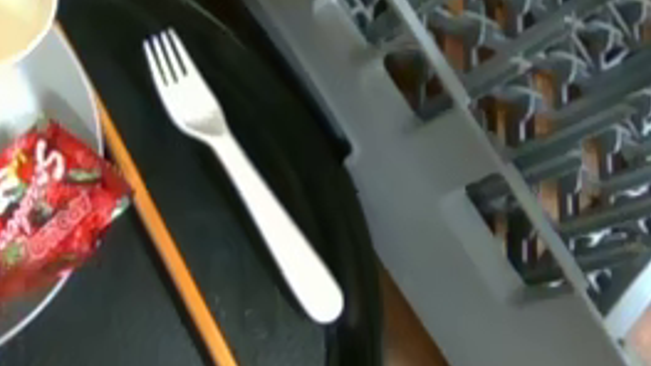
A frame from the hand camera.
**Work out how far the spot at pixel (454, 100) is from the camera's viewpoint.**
353 mm

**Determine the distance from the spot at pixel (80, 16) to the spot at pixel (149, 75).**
43 mm

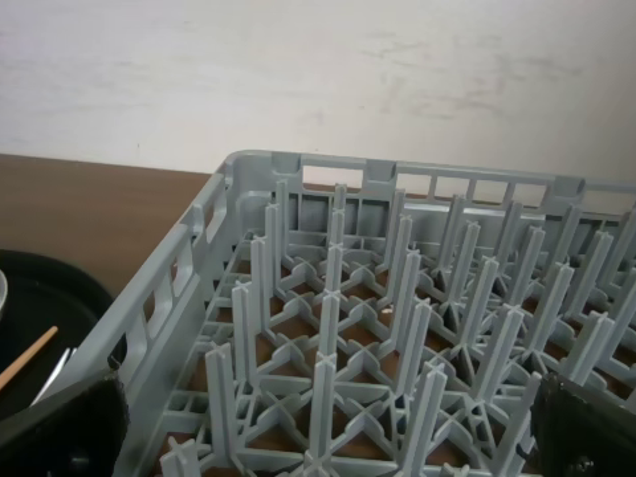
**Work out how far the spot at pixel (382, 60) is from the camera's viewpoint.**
543 mm

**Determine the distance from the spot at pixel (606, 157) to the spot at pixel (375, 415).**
513 mm

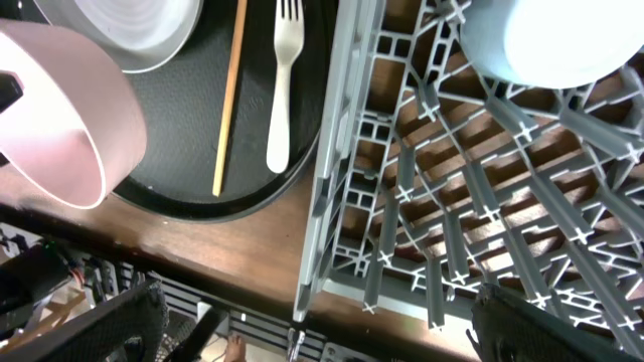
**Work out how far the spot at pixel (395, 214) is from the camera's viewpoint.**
275 mm

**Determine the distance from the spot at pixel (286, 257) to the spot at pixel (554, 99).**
300 mm

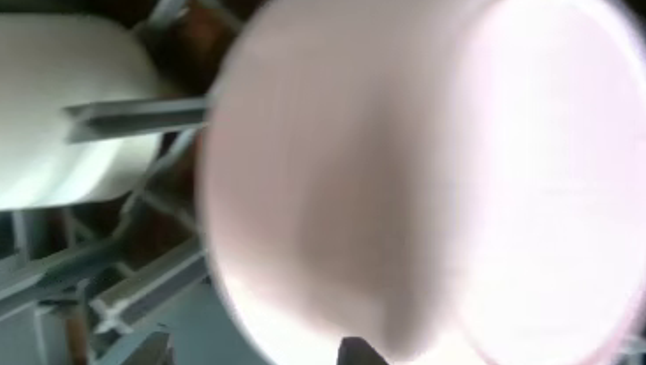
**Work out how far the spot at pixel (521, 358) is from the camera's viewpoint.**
115 mm

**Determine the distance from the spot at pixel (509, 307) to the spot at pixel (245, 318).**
56 mm

